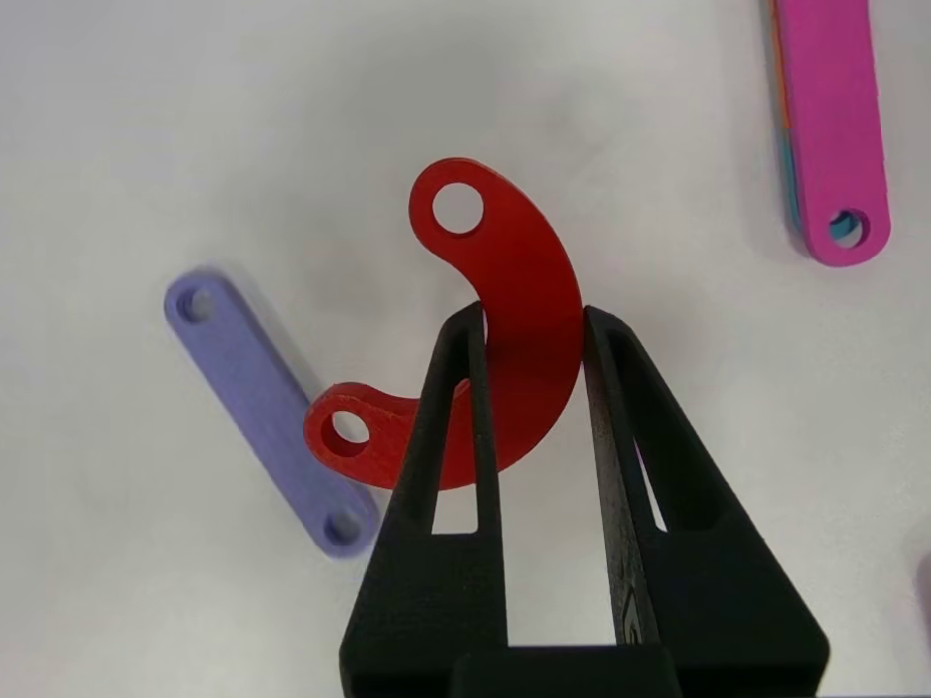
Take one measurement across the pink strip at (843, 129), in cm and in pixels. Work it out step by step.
Real size ~ 2.1 cm
Edges: (791, 135), (879, 125)
Size in the image = sqrt((879 - 791)**2 + (135 - 125)**2) = 89 px
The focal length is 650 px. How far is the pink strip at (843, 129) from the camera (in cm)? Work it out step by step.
Depth = focal length * real size / size in the image = 650 * 2.1 / 89 = 15.3 cm
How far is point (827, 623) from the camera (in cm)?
16.8
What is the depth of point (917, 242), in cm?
16.4
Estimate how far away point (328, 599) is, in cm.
18.0
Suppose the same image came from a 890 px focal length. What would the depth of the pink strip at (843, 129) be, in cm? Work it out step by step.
Depth = focal length * real size / size in the image = 890 * 2.1 / 89 = 21.0 cm
